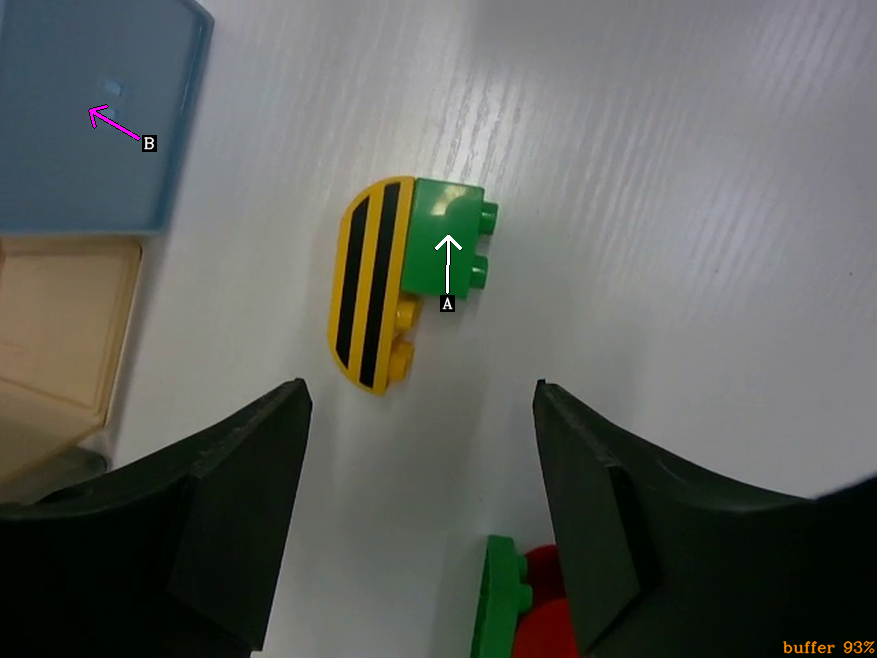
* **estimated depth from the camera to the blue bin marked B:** 13.5cm
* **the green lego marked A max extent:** 3.1cm
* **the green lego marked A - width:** 1.9cm
